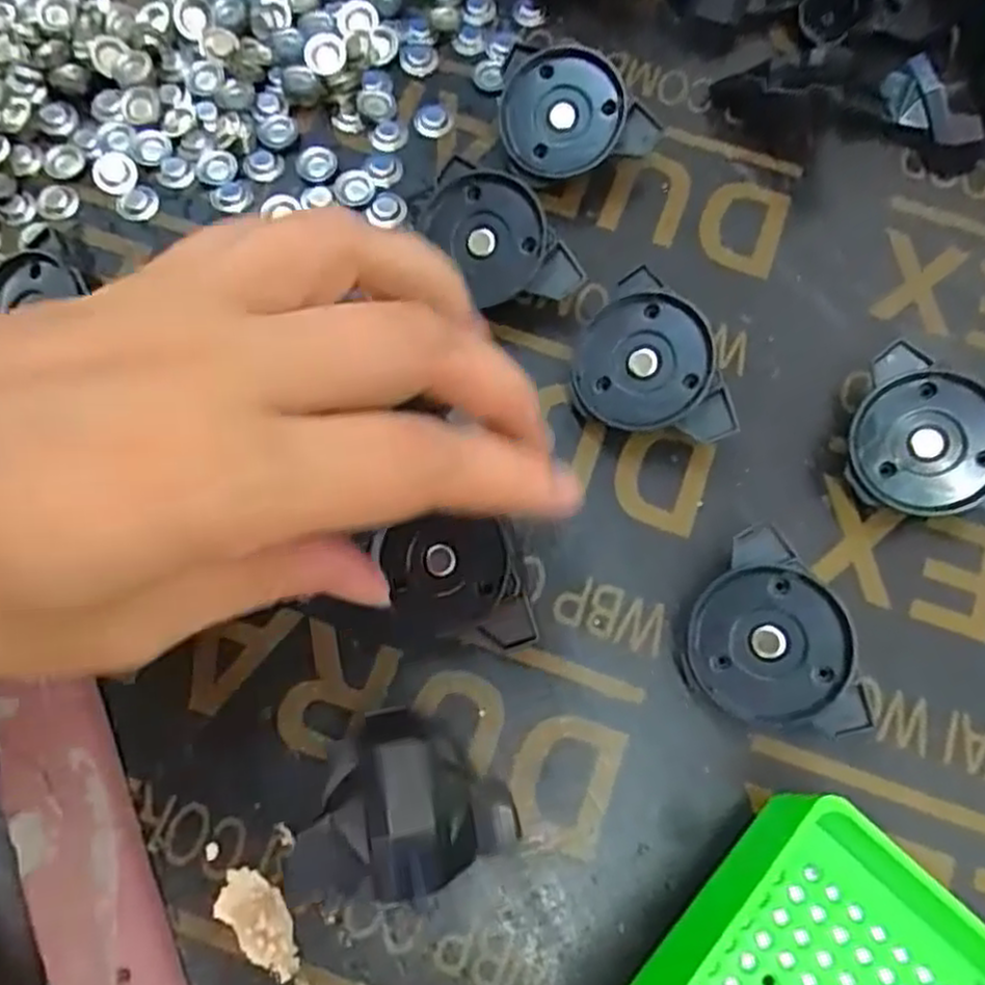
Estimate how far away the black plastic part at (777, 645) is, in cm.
21.7
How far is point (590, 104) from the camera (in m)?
0.253
